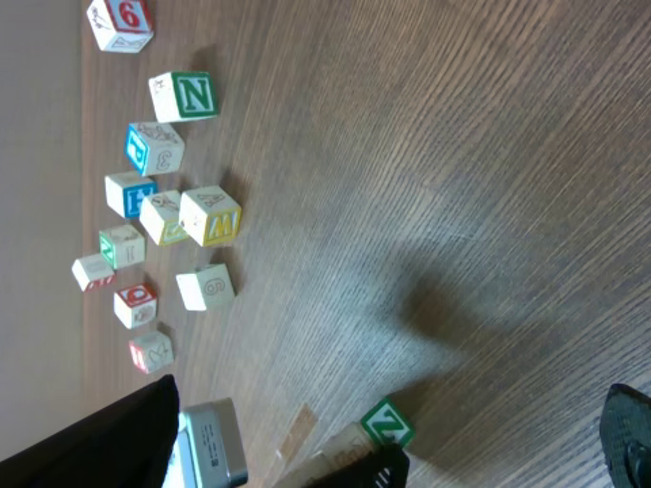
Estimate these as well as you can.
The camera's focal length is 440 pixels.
* **left or right the topmost cube at pixel (118, 29):** Left
* **measured fingertip distance to the yellow-faced cube at pixel (209, 217):** 0.251 meters
